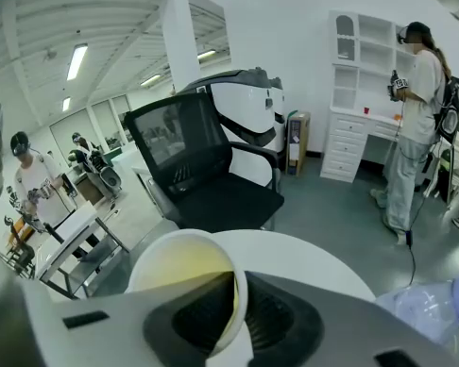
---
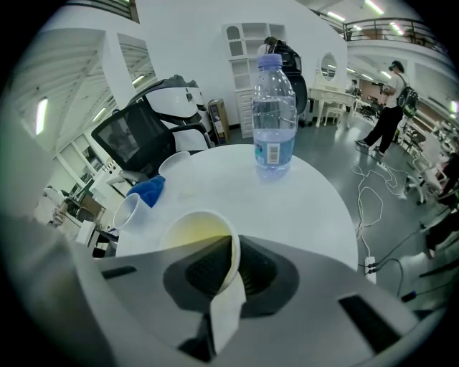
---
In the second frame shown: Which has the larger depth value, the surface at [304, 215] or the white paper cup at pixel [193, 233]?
the surface at [304, 215]
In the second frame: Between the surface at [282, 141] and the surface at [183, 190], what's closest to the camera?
the surface at [282, 141]
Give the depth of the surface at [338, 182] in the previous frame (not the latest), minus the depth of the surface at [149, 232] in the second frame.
118.9 cm
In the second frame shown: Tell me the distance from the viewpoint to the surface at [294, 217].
15.2 cm
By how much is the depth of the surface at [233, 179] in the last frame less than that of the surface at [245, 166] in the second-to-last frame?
72.4 cm
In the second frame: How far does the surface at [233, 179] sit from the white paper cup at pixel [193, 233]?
13.9 cm
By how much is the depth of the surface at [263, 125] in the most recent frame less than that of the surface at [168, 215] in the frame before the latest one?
29.3 cm
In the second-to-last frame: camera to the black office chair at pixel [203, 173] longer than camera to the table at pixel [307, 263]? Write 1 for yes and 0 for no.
1
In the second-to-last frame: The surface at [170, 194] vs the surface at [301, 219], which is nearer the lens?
the surface at [170, 194]
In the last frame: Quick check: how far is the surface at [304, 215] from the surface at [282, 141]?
11.8 cm
